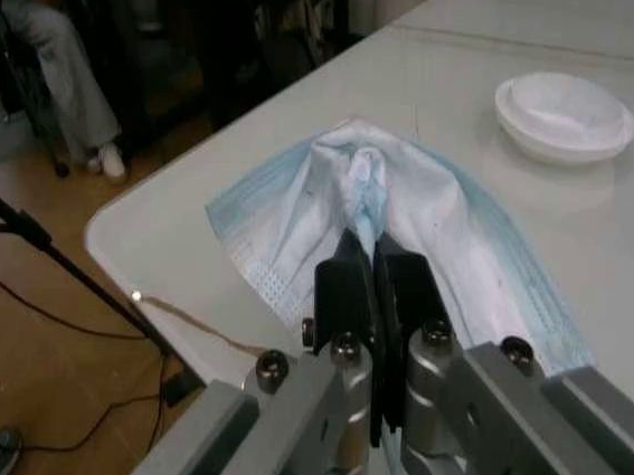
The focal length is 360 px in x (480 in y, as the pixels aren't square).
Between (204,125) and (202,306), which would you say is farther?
(204,125)

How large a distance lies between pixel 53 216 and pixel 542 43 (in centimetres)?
187.1

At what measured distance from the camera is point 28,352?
3.866 ft

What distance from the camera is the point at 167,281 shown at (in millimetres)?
202

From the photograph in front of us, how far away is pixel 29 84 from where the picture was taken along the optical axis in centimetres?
191.1

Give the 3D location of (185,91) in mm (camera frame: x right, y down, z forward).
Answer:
(-863, -723, 2406)

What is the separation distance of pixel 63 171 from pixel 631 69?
7.037ft

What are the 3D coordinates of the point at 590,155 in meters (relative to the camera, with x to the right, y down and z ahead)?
(0.178, -0.040, 0.228)

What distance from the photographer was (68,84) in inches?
61.17

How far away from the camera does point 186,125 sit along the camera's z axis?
2.12 m

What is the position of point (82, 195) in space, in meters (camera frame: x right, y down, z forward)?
(-1.096, -0.149, 1.713)

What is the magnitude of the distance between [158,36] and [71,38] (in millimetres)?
1489

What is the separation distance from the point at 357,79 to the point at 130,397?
1.03m

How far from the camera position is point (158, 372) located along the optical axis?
1104mm

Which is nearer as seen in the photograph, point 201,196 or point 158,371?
point 201,196

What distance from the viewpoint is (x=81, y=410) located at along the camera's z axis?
1042 millimetres

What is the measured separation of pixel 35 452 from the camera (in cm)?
97.5

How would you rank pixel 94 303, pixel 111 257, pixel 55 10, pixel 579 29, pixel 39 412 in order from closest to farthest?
pixel 111 257 → pixel 579 29 → pixel 39 412 → pixel 94 303 → pixel 55 10

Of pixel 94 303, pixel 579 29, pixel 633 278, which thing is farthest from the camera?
pixel 94 303

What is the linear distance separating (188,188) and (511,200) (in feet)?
0.70

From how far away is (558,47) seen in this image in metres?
0.38

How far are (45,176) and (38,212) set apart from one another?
0.908 ft

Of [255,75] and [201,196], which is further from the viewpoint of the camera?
[255,75]
